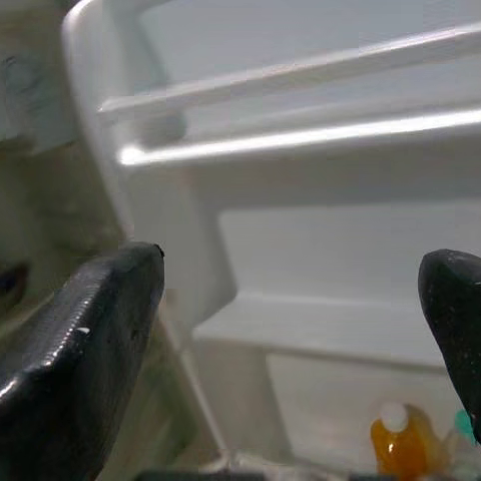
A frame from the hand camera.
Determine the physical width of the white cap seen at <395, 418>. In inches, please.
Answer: 1.3 in
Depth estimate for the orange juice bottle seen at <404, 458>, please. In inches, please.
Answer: 18.2 in
